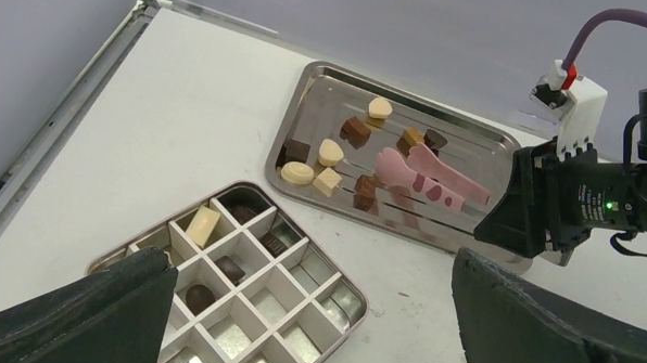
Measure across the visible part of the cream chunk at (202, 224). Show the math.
Physical size ≈ 3.5 cm
Edge pixels: (193, 241), (211, 209)
Size in pixels = √((211 − 193)² + (241 − 209)²) = 37 px
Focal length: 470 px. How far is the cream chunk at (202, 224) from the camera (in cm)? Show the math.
Distance from the camera = focal length × physical size ÷ size in pixels = 470 × 3.5 ÷ 37 = 44.5 cm
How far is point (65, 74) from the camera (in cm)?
57.0
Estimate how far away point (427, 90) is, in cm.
75.3
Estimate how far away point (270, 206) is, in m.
0.462
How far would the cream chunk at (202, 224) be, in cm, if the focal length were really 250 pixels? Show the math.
Distance from the camera = focal length × physical size ÷ size in pixels = 250 × 3.5 ÷ 37 = 23.6 cm
